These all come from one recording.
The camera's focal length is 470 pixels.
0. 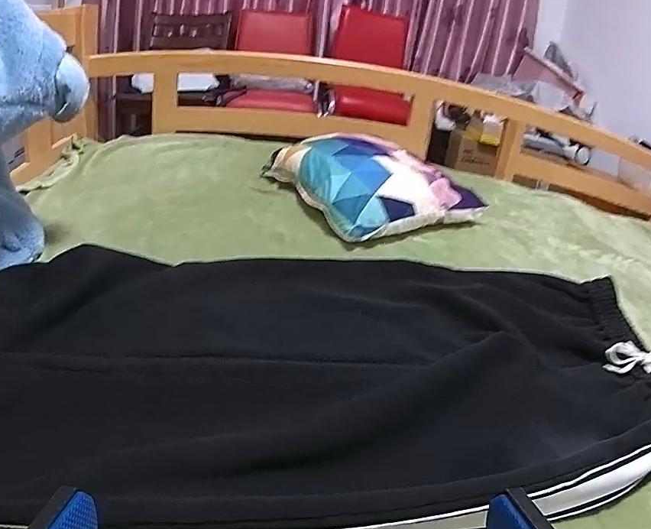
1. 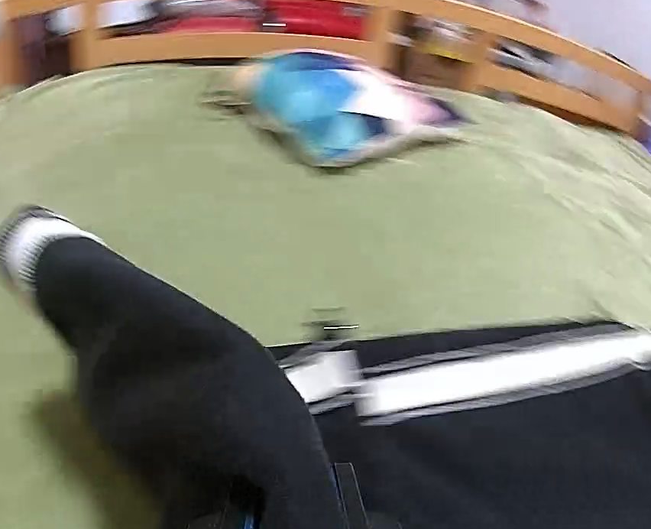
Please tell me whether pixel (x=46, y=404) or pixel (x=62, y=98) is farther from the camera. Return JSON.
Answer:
{"value": "pixel (x=62, y=98)"}
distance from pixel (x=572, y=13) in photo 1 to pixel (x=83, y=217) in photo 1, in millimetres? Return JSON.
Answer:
{"value_mm": 2303}
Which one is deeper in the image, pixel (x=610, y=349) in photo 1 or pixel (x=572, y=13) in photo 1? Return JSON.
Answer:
{"value": "pixel (x=572, y=13) in photo 1"}
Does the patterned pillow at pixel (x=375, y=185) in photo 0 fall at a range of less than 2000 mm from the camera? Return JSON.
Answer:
{"value": true}
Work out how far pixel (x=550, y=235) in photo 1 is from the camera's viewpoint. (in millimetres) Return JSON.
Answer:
{"value_mm": 630}
